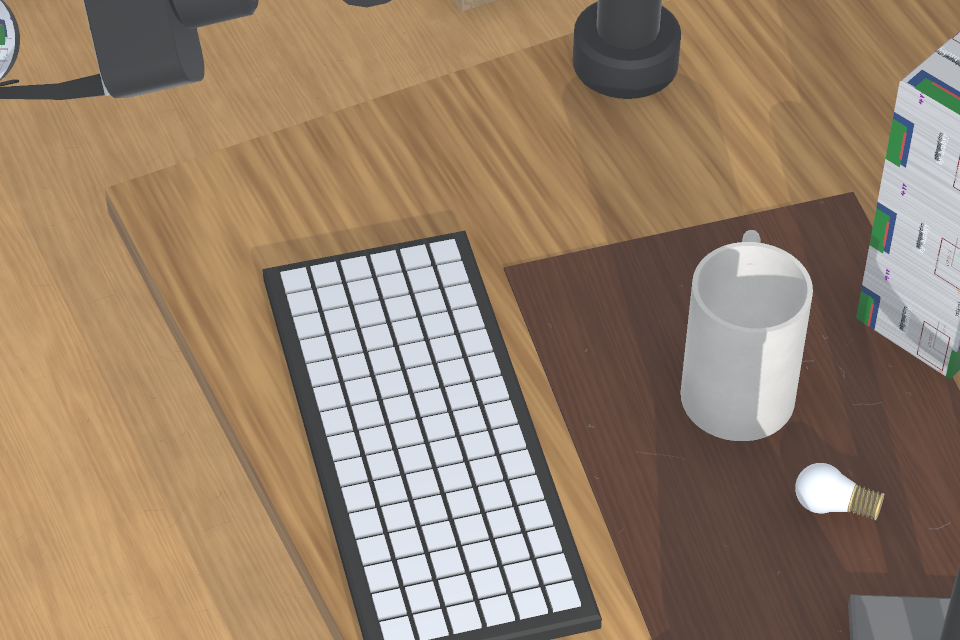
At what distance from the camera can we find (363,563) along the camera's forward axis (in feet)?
4.67

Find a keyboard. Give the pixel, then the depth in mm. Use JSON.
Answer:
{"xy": [427, 448], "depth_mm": 1479}

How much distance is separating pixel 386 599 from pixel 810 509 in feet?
0.82

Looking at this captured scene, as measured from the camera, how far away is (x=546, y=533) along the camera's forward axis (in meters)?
1.44

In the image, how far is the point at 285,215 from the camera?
161.7cm

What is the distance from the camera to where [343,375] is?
1510mm

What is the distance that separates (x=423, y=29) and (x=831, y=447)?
1.34m

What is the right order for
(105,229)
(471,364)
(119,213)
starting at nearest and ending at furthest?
(471,364) → (119,213) → (105,229)

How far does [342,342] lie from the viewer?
5.010 ft

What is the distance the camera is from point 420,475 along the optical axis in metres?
1.46

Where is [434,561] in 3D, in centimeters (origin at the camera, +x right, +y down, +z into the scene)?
(-2.6, 13.6, 142.4)

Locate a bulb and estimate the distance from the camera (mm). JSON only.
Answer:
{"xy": [834, 492], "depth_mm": 1446}

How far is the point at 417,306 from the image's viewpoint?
5.085ft

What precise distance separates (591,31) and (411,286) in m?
0.24

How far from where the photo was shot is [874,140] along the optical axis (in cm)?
166.4

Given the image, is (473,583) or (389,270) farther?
(389,270)

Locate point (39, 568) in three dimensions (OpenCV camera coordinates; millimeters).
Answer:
(-397, 224, 2285)

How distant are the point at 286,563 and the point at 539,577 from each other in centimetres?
89.8

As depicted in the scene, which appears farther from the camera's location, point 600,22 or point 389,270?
point 600,22
